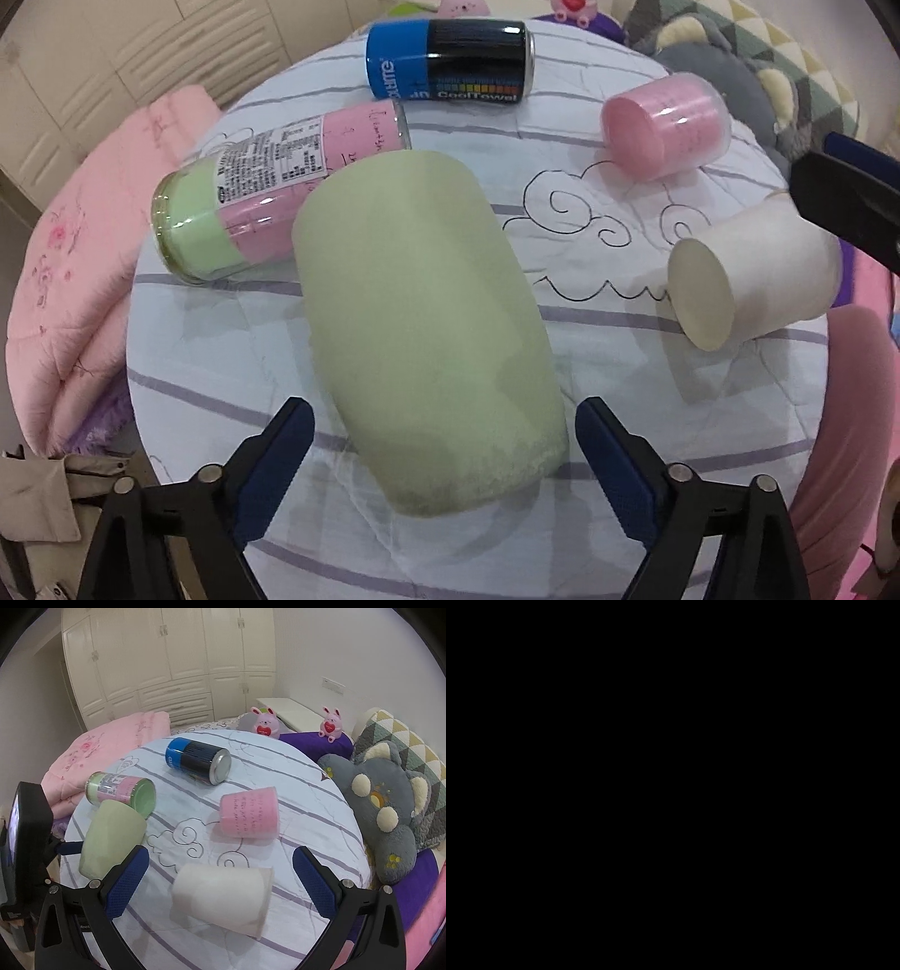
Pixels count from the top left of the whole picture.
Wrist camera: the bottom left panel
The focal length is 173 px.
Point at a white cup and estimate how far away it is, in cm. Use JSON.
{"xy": [223, 898], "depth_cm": 11.9}
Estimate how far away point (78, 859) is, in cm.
20.3
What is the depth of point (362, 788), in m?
0.497
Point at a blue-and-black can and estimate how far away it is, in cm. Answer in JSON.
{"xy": [199, 764], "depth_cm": 26.7}
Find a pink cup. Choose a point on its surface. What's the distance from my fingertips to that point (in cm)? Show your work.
Where the fingertips would meet: at (222, 846), depth ≈ 12.9 cm
Pink cup: at (249, 813), depth ≈ 18.8 cm
Ahead = object depth - fingertip depth = 18.8 - 12.9 = 5.9 cm
Right of the fingertips ≈ 3.1 cm
Down from the fingertips ≈ -2.1 cm
Straight-line distance = √(ahead² + right² + down²) = √(5.9² + 3.1² + (-2.1)²) = 7.0 cm
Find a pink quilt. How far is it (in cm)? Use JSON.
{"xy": [112, 739], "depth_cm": 93.0}
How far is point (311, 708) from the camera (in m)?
1.219
